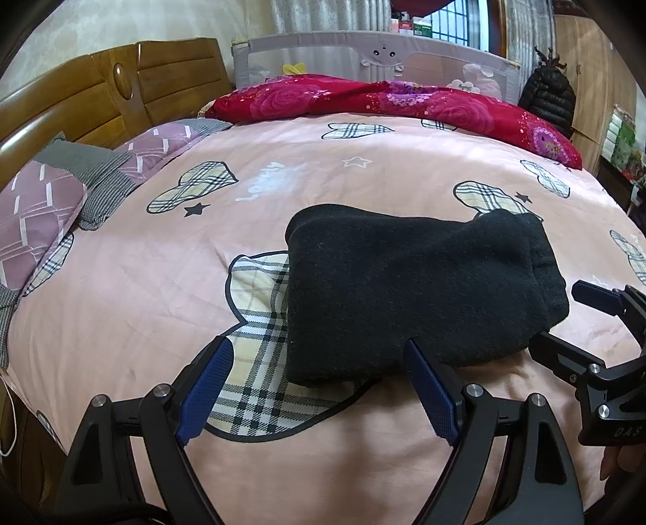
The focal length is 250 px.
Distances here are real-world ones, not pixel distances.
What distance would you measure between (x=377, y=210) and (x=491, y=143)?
653 millimetres

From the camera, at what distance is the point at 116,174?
17.37 inches

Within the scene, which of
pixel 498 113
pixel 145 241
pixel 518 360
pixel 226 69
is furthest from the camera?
pixel 226 69

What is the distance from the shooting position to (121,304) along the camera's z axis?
234 millimetres

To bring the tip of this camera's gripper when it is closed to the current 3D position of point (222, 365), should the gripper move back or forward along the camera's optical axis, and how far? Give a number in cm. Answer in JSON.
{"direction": "back", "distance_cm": 3.0}

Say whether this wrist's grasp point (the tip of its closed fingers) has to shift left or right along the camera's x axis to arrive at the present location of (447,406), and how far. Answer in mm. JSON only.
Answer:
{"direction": "right", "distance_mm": 43}

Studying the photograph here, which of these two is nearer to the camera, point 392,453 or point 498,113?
point 392,453

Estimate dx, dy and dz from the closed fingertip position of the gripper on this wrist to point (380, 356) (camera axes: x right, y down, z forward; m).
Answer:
(0.037, 0.014, 0.006)

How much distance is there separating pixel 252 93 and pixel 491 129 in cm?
91.3

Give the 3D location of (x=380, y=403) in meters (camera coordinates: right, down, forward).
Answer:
(0.044, 0.092, 0.155)

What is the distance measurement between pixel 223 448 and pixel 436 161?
59.8cm

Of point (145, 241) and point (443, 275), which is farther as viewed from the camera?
point (145, 241)

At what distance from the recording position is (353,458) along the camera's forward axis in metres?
0.128

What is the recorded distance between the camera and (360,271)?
0.569 ft

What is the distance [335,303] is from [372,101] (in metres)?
0.863

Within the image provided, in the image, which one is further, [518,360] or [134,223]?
[134,223]

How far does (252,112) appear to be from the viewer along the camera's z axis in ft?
2.492

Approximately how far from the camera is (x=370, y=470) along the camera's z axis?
0.399ft

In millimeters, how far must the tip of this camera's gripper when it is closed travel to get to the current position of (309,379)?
28

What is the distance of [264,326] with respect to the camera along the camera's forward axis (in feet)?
0.706

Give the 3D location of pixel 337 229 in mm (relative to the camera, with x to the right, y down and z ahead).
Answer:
(15, -33, 188)

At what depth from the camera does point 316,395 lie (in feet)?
0.541

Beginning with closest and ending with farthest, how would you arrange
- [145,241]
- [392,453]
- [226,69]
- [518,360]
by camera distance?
[392,453] < [518,360] < [145,241] < [226,69]

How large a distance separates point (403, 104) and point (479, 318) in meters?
0.852

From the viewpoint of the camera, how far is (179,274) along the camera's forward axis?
0.268m

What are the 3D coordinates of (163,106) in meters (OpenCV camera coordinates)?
(-0.732, -0.791, 0.812)

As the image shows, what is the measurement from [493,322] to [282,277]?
202mm
